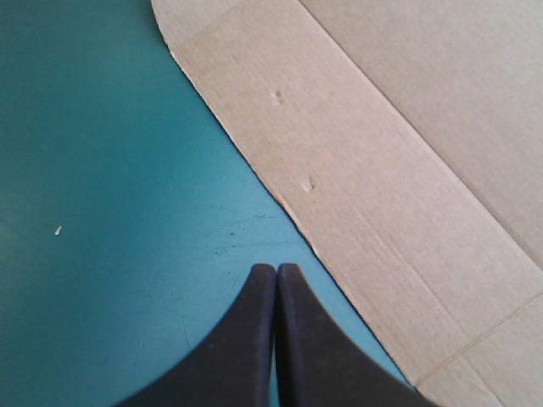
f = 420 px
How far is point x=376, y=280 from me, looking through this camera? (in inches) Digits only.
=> 10.2
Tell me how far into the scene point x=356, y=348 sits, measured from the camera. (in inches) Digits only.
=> 3.1
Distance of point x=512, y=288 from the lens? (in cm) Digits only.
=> 26.5
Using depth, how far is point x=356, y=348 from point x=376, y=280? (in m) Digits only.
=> 0.190
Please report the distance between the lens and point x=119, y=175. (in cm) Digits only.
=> 28.0
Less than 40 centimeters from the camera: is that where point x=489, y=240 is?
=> yes
